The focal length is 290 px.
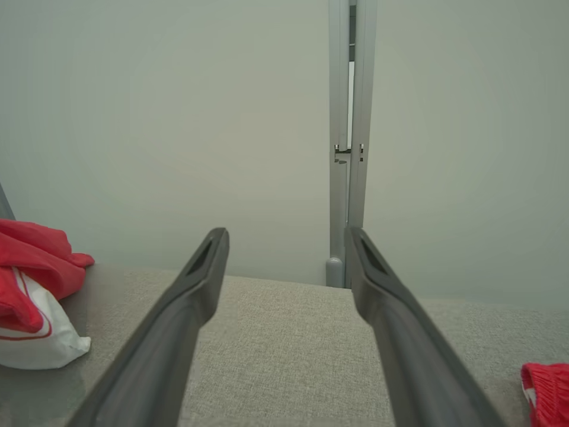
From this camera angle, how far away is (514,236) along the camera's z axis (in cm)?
55.4

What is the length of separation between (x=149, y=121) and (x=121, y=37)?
160mm

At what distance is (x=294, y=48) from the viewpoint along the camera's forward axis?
495mm

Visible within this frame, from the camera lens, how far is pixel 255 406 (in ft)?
0.73

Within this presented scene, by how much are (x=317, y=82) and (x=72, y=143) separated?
22.18 inches

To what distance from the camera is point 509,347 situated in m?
0.27

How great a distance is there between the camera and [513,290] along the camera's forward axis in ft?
1.97

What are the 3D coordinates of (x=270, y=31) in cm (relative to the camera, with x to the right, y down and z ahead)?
(-2.3, -30.9, 48.9)

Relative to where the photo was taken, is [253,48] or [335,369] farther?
[253,48]

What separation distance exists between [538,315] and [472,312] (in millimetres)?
68

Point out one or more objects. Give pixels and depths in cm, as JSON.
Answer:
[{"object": "metal post", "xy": [350, 148], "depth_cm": 55.2}]

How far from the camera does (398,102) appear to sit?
0.50 metres

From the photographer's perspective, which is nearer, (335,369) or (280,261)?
(335,369)

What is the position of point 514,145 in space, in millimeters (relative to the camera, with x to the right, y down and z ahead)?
(385, -114, 490)

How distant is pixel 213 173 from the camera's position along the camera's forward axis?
2.008 ft

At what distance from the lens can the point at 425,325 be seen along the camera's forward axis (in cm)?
7.1

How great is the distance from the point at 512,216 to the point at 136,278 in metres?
0.65
